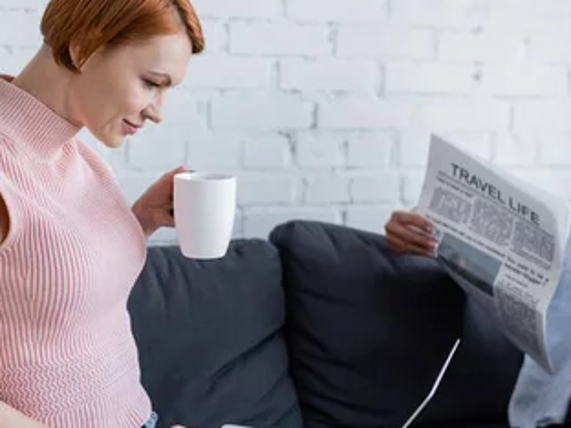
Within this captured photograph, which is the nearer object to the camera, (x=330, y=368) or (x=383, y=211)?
(x=330, y=368)

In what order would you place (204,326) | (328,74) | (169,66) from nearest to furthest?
(169,66)
(204,326)
(328,74)

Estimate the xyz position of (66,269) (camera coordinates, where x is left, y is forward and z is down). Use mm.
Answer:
(256, 1347, 65)

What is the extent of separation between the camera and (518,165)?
2.57 metres

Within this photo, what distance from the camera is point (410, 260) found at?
214 centimetres

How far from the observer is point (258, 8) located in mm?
2250

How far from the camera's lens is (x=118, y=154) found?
2187mm

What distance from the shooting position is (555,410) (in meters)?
2.15

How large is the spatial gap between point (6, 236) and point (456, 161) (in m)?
0.95

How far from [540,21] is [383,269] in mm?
770

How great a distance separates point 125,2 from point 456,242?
0.91 m

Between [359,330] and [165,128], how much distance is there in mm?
537

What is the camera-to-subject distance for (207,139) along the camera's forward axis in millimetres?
2255

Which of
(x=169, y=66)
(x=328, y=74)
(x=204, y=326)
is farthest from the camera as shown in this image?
(x=328, y=74)

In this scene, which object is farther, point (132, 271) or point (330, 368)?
point (330, 368)

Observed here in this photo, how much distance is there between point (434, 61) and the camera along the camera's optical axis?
8.02ft

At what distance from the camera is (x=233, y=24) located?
2233 millimetres

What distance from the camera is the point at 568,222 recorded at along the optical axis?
189cm

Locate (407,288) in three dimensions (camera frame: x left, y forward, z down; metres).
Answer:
(-0.22, 2.12, 0.14)

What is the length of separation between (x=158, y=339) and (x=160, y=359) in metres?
0.03

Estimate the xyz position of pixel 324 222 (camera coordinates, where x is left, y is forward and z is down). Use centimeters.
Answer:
(-8, 227, 2)

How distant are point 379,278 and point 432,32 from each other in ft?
2.00

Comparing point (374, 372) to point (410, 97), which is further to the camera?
point (410, 97)
